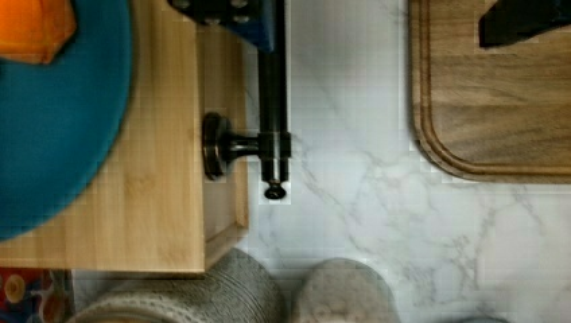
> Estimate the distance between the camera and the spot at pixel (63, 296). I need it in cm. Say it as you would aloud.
forty-one centimetres
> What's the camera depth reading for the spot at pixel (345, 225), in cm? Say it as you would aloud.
thirty-nine centimetres
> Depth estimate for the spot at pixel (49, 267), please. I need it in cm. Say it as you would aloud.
twenty-eight centimetres
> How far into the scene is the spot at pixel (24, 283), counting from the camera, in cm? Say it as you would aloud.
thirty-six centimetres
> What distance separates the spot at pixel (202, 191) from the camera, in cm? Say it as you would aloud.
twenty-seven centimetres
